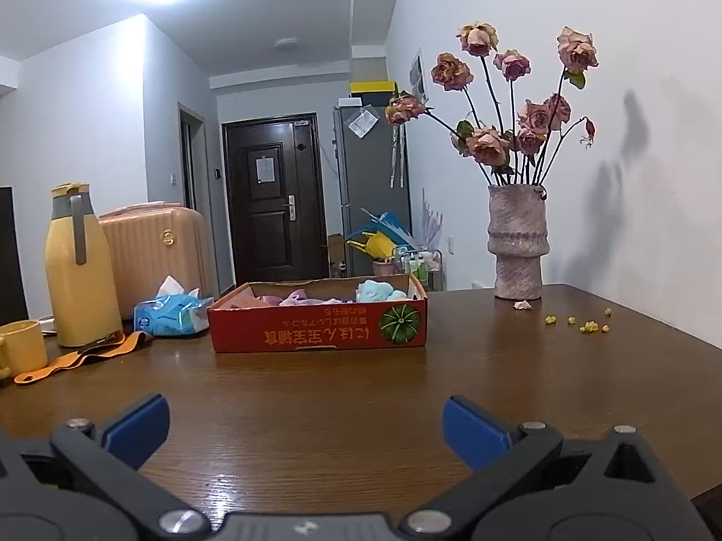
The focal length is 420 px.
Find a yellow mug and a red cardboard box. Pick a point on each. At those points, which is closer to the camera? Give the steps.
Yellow mug: pixel (15, 351), depth ≈ 56.8 cm
Red cardboard box: pixel (238, 326), depth ≈ 63.3 cm
Compare the depths: 56.8 < 63.3
Answer: yellow mug
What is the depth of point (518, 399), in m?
0.406
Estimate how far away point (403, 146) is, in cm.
324.8
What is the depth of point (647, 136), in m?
0.543
